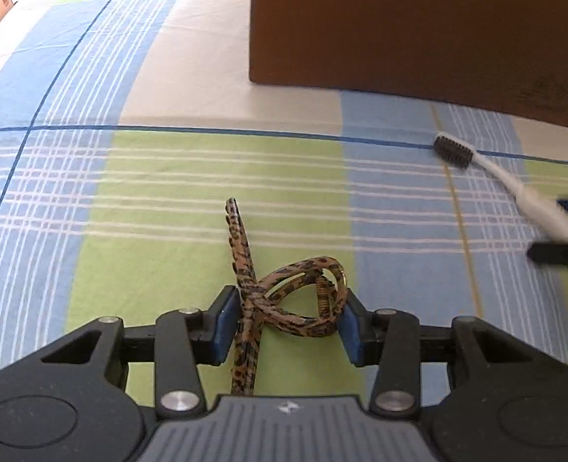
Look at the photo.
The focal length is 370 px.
How far is pixel (x=379, y=458) from where the picture was taken (inches)? -> about 1.9 in
Which of pixel (x=334, y=97) and pixel (x=194, y=278) is at the greater distance from the camera? -> pixel (x=334, y=97)
From pixel (x=343, y=206), how far is pixel (x=56, y=178) (inches)? -> about 6.8 in
Distance of pixel (x=464, y=9) from the lens (inches)? -> about 6.6 in
Estimate the true distance between pixel (x=194, y=278) and pixel (x=464, y=9). Give it in inches. -> about 8.4 in
From this vantage point, how far off is pixel (x=343, y=206) (inches)? -> about 7.9 in
